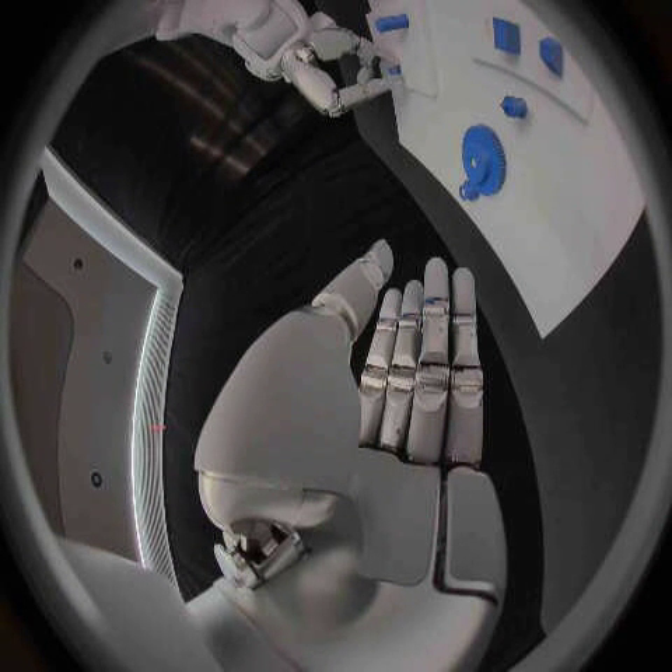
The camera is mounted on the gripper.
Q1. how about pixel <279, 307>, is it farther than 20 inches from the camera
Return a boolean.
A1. True

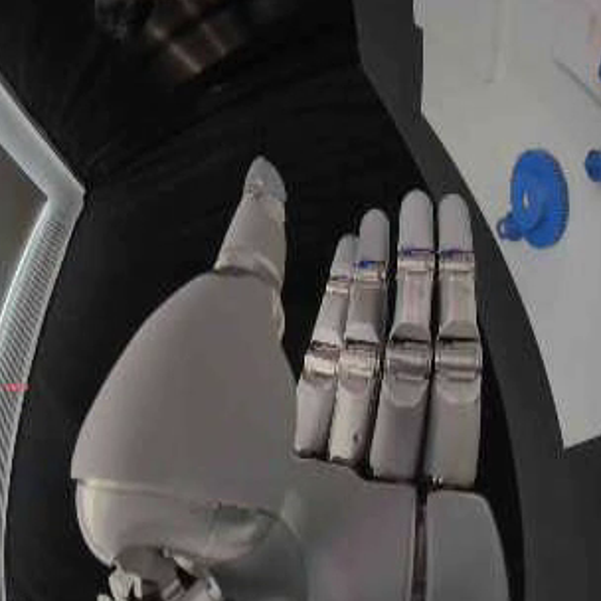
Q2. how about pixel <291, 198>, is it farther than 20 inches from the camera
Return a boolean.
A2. True

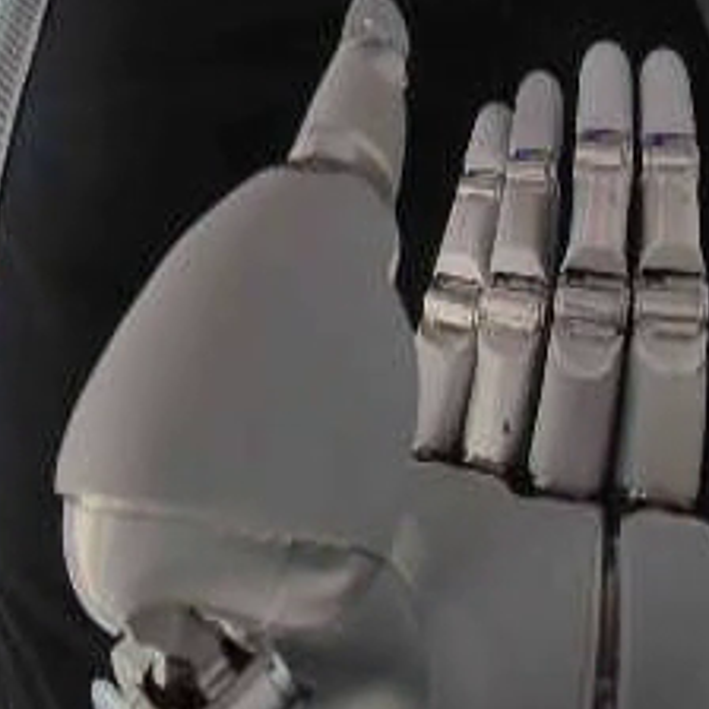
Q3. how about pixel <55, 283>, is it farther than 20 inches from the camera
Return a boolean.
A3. True

